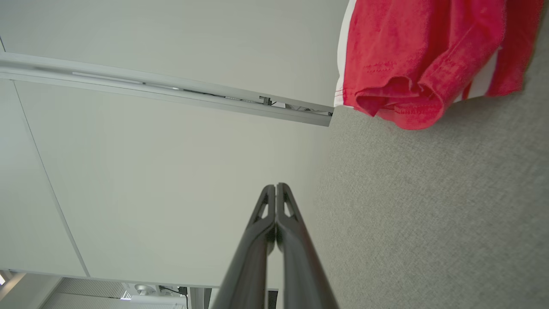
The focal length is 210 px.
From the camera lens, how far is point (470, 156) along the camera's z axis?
0.131 m

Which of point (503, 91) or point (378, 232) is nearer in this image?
point (503, 91)

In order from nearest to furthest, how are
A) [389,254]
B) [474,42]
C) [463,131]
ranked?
[474,42] → [463,131] → [389,254]

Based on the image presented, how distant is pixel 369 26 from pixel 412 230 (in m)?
0.174

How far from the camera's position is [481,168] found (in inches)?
4.86

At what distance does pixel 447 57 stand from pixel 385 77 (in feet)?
0.108

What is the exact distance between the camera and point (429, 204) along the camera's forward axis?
0.511ft

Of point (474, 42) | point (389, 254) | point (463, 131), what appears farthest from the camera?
point (389, 254)

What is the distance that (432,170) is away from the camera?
6.20 inches

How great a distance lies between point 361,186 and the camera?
252 mm

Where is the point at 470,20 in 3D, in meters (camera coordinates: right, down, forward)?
(0.109, -0.074, 0.109)

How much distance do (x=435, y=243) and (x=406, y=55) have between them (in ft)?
0.425

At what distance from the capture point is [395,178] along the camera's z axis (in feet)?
0.645

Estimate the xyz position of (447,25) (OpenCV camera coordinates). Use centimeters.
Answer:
(10.3, -7.6, 11.8)

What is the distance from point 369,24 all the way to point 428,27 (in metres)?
0.071

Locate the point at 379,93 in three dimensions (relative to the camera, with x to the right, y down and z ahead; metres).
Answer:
(0.072, -0.041, 0.142)

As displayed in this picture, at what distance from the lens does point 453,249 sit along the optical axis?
134mm

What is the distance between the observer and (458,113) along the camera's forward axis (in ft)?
0.467

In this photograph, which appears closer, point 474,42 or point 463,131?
point 474,42

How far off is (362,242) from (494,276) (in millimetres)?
130

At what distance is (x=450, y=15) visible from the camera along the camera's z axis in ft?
0.383

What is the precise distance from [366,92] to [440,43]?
0.156 ft

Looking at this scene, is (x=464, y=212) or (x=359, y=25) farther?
(x=359, y=25)
